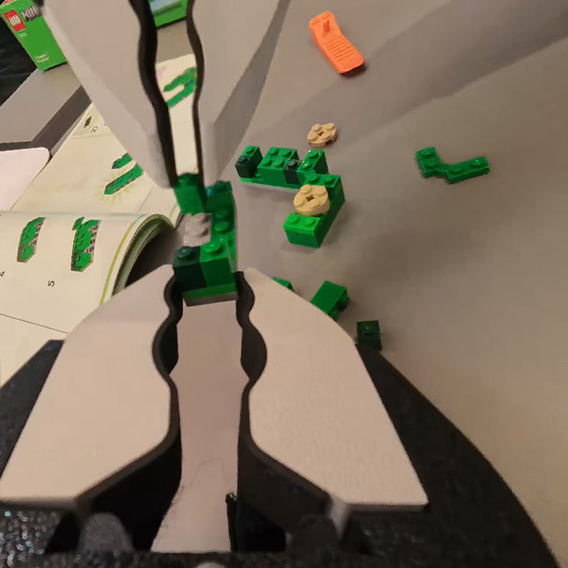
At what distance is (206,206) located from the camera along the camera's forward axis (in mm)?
140

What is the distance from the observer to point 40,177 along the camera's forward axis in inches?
12.89

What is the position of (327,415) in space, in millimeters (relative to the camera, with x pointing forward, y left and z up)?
(79, -7, -25)

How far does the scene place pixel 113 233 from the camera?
0.22 m

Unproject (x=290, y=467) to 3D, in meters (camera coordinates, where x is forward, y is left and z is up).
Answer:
(0.068, 0.000, -0.030)

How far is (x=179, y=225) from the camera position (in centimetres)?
24.5

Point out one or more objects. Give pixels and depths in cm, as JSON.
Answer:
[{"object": "green box", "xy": [28, 33], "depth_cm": 45.2}, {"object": "small green brick", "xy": [188, 192], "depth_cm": 13.0}, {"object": "open instruction booklet", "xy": [33, 251], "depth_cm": 22.9}, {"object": "orange brick separator", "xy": [334, 43], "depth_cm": 29.6}]

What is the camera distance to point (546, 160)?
20.2cm

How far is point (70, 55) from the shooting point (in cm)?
10.5

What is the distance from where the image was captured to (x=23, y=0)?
424 millimetres

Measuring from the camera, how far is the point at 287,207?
0.23 m
